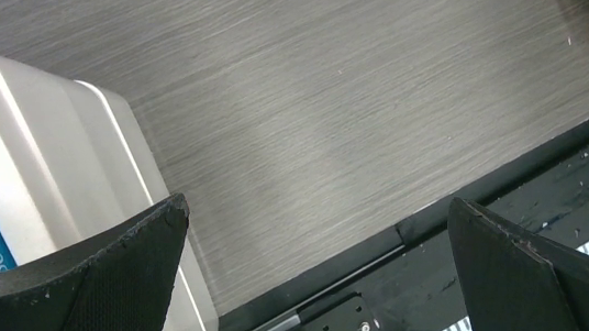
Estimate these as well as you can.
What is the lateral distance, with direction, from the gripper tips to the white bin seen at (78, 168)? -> 13.4 cm left to line up with the white bin seen at (78, 168).
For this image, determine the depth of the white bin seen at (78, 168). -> Its depth is about 23.2 cm.
